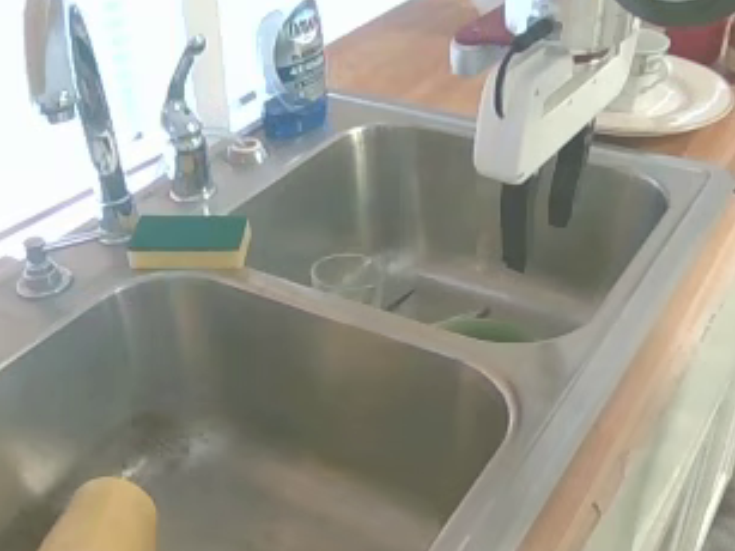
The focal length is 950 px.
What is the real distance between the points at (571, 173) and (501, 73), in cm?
19.3
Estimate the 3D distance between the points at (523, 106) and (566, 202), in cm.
19.1
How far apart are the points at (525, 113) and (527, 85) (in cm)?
1.8
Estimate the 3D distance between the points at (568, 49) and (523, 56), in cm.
4.8
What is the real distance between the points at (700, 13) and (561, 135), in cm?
17.5
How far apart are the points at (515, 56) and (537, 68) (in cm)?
1.8
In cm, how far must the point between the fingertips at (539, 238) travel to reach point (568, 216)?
4.0
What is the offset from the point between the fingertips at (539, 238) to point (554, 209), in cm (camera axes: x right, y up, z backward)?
1.7, 2.5, -2.6
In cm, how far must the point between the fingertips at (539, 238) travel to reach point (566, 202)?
4.2
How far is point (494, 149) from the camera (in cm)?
62.8
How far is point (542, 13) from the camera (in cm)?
62.4
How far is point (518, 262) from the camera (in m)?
0.727
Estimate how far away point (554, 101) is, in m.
0.649
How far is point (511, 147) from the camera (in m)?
0.620
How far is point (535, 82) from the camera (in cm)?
60.4
